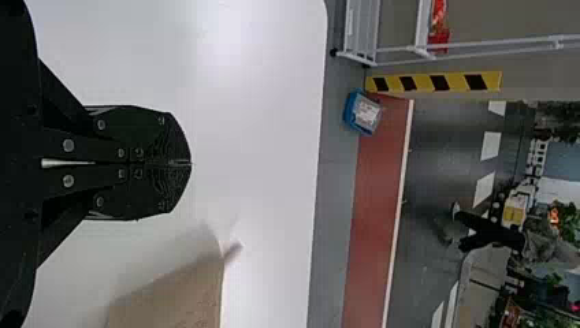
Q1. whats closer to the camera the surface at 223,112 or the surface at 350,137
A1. the surface at 223,112

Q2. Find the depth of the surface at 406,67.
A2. roughly 1.86 meters

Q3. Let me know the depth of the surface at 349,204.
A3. roughly 2.17 meters

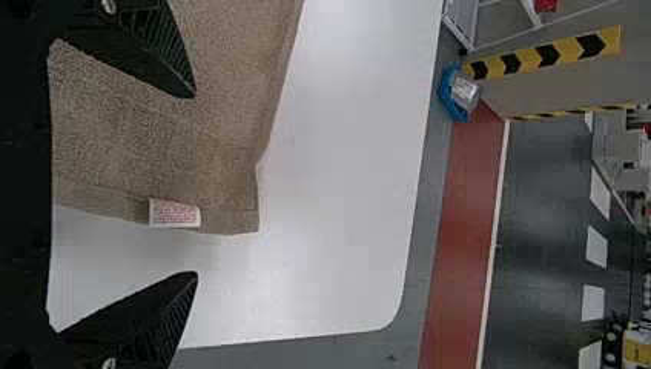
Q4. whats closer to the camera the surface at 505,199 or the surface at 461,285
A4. the surface at 461,285

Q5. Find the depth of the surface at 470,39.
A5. roughly 2.12 meters

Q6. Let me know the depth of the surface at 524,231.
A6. roughly 3.16 meters

